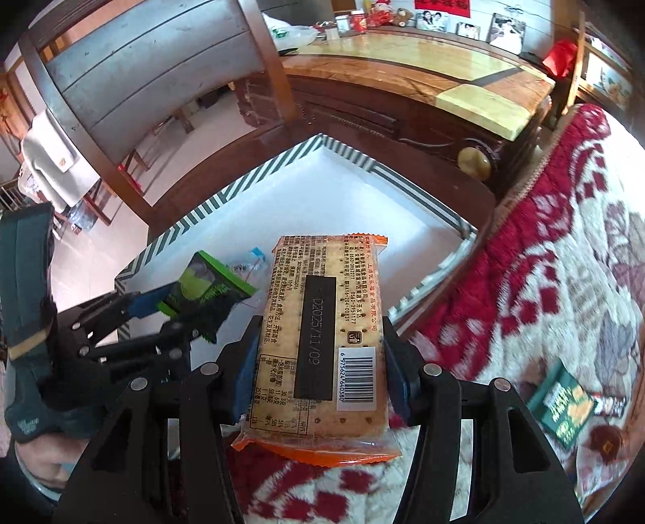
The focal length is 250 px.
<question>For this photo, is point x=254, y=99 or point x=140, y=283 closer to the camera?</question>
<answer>point x=140, y=283</answer>
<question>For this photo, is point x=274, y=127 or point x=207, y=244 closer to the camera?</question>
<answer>point x=207, y=244</answer>
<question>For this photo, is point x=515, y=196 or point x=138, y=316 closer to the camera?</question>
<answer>point x=138, y=316</answer>
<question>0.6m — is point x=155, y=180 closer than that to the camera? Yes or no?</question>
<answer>No</answer>
